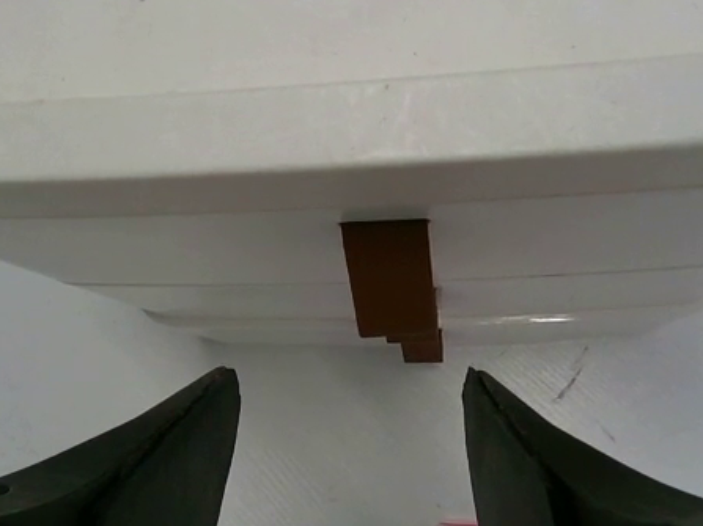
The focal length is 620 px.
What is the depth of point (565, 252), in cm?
16.6
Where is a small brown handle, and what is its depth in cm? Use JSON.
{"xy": [389, 277], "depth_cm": 14.3}
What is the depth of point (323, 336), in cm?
33.3
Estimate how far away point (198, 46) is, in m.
0.121
